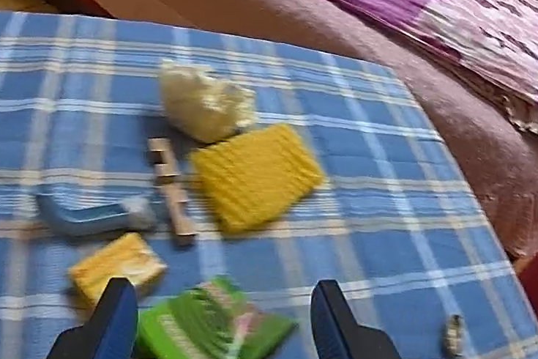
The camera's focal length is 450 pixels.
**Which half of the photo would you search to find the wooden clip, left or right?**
Left

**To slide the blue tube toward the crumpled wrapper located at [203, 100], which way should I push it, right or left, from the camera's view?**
Right

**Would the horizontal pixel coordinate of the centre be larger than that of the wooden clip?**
Yes

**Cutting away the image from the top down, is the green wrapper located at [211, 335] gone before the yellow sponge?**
No

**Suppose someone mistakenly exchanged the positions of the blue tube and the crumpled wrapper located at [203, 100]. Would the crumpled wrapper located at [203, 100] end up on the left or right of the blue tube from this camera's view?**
Left

